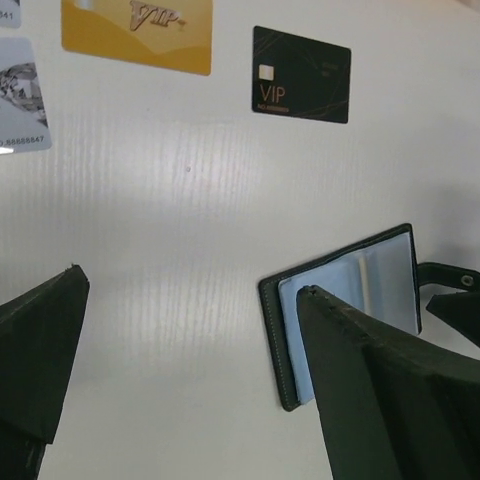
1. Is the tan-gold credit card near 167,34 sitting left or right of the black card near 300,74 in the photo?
left
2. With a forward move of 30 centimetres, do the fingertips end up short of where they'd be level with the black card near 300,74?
no
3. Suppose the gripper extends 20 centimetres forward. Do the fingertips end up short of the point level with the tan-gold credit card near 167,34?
no
